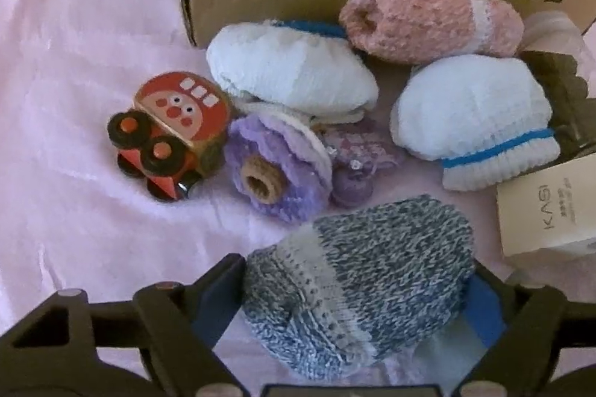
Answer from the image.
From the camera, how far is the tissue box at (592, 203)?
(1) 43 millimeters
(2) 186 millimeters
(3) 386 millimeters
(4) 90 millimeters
2
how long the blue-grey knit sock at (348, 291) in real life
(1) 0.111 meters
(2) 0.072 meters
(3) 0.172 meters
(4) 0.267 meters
2
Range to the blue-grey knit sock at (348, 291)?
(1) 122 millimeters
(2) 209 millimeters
1
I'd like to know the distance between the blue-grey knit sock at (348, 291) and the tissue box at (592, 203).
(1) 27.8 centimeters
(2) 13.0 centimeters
2
